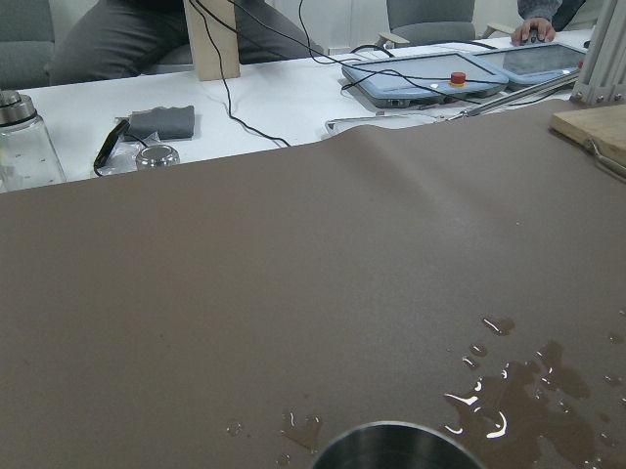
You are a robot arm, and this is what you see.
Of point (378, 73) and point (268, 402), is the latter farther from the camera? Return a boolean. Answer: false
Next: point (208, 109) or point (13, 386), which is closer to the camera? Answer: point (13, 386)
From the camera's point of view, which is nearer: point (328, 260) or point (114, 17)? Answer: point (328, 260)
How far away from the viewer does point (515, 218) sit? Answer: 39.3 centimetres
